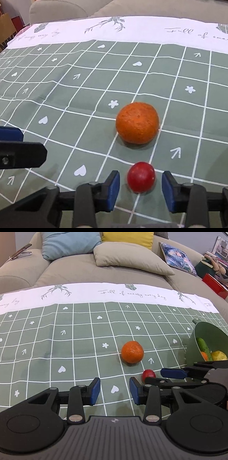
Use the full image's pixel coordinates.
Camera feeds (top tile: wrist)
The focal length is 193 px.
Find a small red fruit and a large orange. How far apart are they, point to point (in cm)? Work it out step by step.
Small red fruit: pixel (141, 180), depth ~ 17.4 cm
Large orange: pixel (137, 122), depth ~ 19.3 cm
Difference across the image ~ 5.3 cm
Depth difference = 19.3 - 17.4 = 1.9 cm
Distance = sqrt(difference across the image**2 + depth difference**2) = sqrt(5.3**2 + 1.9**2) = 5.6 cm
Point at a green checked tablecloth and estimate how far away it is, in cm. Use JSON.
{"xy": [67, 100], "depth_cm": 27.8}
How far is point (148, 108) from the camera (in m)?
0.204
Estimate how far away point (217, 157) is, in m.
0.199
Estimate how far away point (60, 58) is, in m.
0.363
